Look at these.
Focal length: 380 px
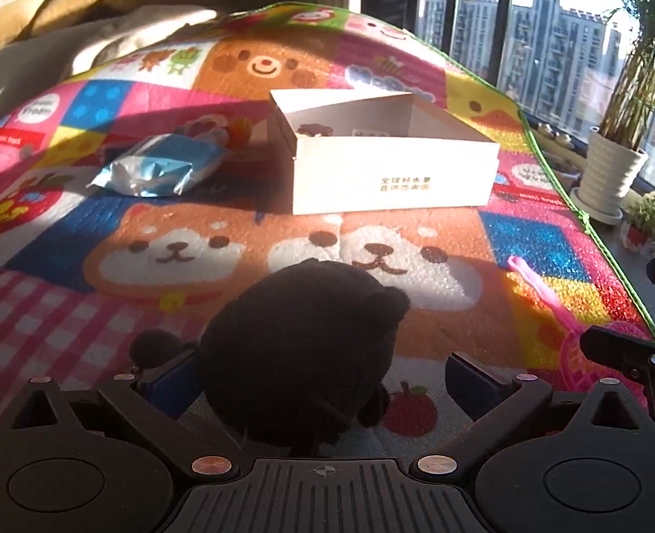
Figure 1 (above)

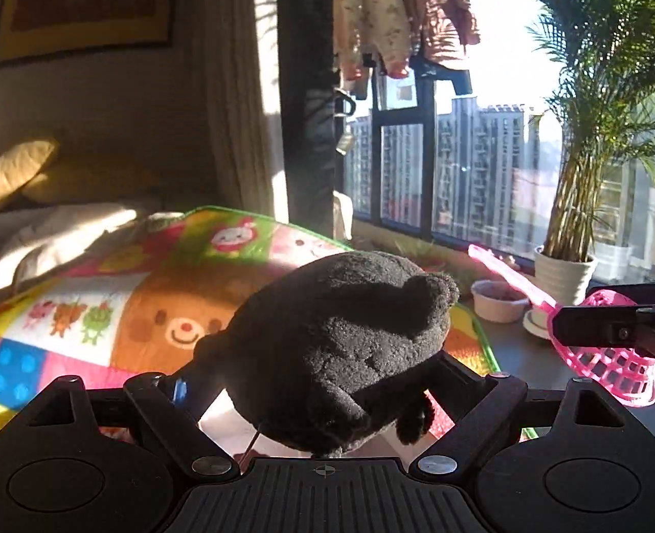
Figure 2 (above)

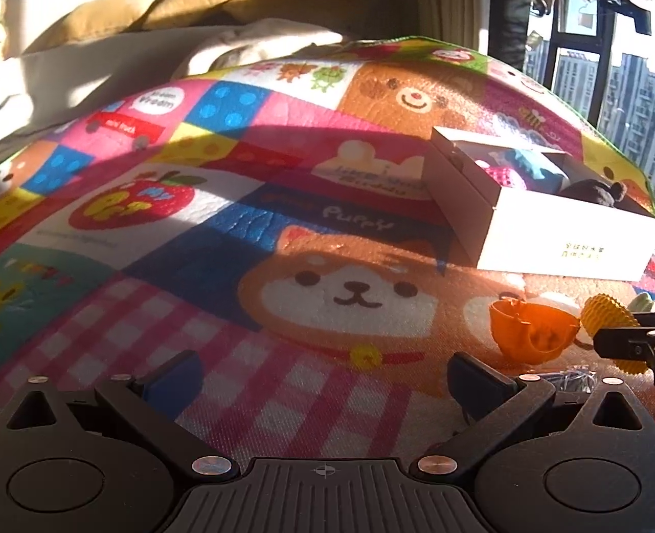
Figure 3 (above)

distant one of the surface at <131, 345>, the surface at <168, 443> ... surface at <131, 345>
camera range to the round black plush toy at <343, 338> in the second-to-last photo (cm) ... 11.1
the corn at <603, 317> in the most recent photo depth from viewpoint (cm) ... 19.0
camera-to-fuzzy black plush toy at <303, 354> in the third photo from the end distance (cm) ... 12.0
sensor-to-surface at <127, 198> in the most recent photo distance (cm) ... 33.5
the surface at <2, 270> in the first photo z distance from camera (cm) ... 22.4
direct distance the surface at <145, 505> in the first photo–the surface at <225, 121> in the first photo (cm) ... 51.7
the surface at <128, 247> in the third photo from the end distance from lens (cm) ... 27.0
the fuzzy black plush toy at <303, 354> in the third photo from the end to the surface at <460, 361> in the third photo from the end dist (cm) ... 5.5
